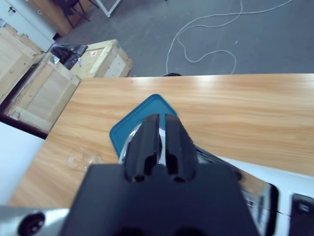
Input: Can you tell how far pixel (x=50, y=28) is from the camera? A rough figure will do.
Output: approx. 427 cm
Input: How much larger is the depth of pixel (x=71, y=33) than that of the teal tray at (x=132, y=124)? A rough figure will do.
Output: approx. 329 cm
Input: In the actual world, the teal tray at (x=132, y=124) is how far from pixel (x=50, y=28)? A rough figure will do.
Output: approx. 504 cm
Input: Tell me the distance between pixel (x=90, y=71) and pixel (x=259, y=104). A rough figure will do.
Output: approx. 136 cm
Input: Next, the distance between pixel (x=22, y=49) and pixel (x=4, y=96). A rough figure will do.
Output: approx. 28 cm
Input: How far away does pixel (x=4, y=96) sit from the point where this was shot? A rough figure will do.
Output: approx. 89 cm
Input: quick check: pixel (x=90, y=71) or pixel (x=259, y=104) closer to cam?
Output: pixel (x=259, y=104)
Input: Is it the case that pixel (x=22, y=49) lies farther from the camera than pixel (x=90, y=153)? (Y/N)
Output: Y
